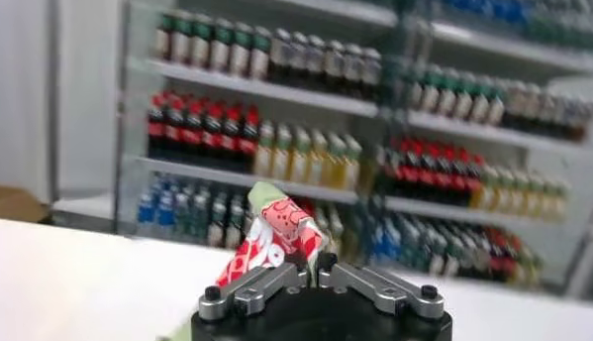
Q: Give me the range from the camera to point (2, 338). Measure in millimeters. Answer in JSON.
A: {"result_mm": 350}
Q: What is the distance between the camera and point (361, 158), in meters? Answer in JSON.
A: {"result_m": 1.381}
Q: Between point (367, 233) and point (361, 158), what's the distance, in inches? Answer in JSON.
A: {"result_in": 12.3}
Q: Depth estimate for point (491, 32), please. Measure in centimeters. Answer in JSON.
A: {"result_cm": 136.2}
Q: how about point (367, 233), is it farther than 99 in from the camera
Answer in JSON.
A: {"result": false}
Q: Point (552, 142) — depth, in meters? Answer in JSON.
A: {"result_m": 1.427}
